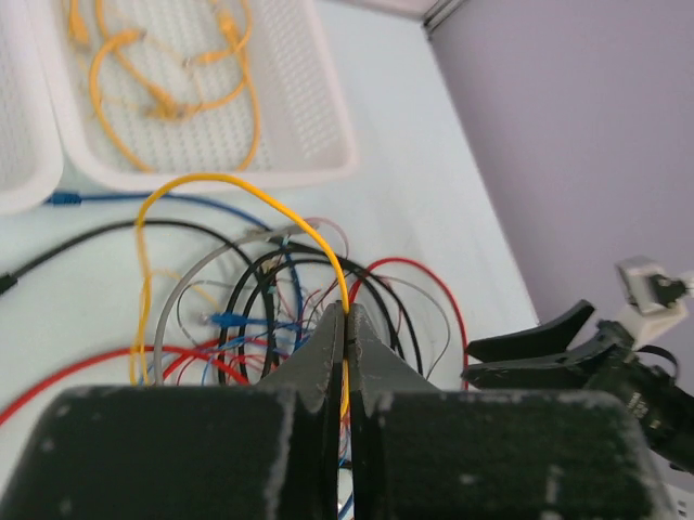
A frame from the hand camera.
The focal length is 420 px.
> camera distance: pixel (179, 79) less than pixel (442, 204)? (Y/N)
Y
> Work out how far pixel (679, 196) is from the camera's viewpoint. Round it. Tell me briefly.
The depth of pixel (679, 196) is 0.63 m.
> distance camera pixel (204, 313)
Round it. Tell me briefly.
The depth at pixel (204, 313) is 0.38 m.
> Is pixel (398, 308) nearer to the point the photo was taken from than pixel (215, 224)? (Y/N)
N
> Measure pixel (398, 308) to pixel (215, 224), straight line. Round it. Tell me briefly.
From pixel (398, 308) to pixel (215, 224) it is 0.26 m.
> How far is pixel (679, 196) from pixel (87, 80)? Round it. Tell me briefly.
distance from pixel (679, 196) to pixel (87, 80) is roughly 0.77 m
